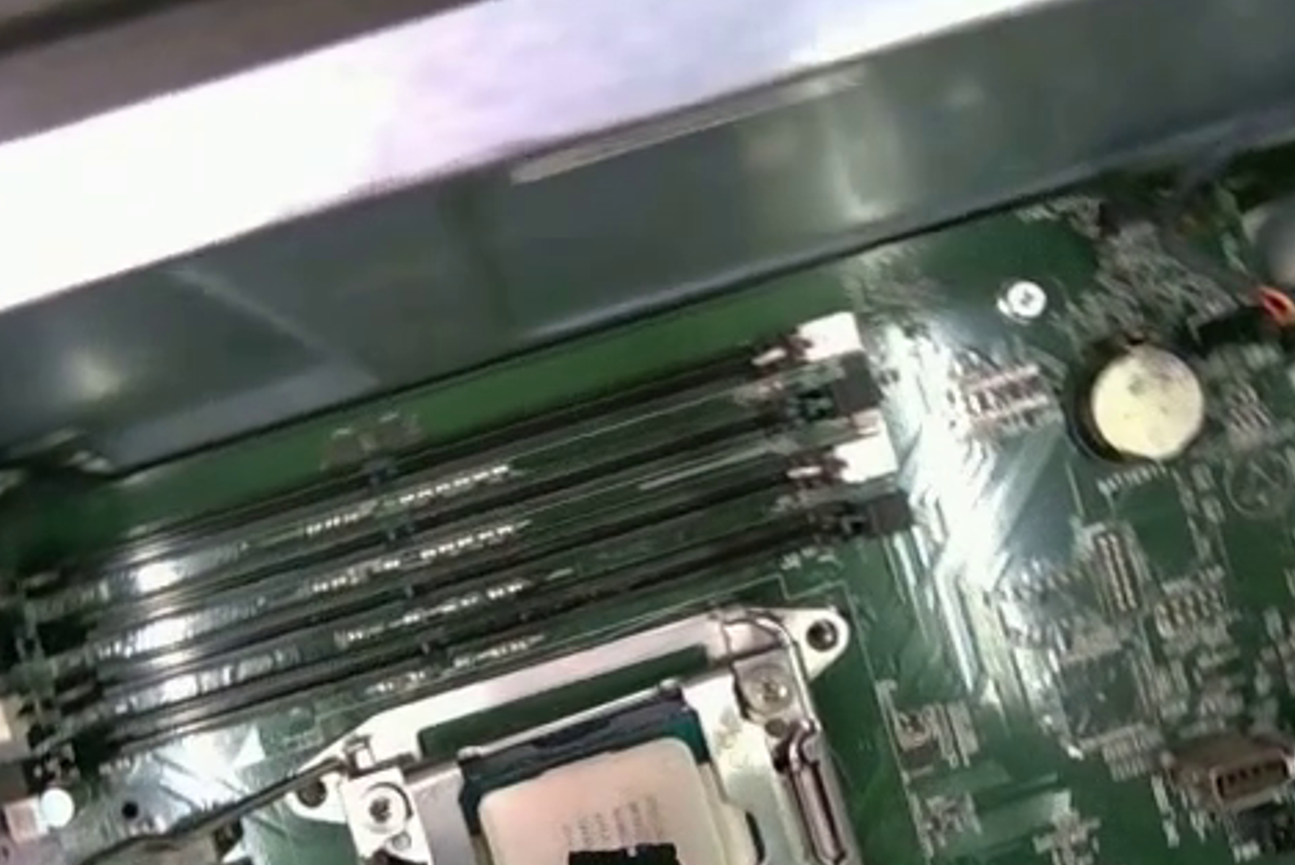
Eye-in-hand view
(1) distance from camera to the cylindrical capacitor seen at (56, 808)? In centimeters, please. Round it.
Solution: 18
